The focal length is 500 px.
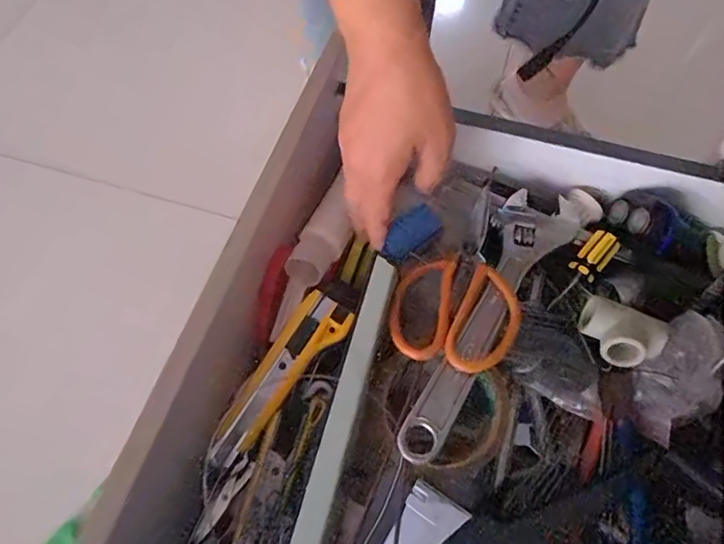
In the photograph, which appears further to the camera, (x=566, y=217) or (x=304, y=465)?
(x=566, y=217)

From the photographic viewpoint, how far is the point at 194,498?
361 millimetres

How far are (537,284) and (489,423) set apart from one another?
0.125 metres

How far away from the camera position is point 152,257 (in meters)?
0.721

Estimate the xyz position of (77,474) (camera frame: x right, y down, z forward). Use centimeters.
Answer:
(-37.6, 26.8, 69.9)

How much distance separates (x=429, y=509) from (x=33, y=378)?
0.573 meters

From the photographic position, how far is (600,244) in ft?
1.250

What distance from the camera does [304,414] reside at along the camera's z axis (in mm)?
371

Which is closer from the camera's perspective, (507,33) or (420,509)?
(420,509)

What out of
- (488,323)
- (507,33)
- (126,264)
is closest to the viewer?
(488,323)

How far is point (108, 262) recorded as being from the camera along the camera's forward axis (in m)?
0.688

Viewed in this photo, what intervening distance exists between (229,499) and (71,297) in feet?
1.427

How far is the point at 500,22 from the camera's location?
0.620 m

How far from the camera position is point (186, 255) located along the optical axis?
0.747 m

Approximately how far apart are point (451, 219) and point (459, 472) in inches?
7.61

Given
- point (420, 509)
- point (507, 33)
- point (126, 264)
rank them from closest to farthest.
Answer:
point (420, 509), point (507, 33), point (126, 264)

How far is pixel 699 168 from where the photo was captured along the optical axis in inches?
14.22

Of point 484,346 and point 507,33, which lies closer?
point 484,346

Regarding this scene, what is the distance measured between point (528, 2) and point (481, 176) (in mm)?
301

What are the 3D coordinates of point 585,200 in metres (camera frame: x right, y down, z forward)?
(0.194, -0.062, 0.420)

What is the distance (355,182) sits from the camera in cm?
33.3

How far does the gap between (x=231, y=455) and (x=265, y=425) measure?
3.1 cm

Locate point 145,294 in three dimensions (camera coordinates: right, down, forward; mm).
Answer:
(-303, 30, 724)
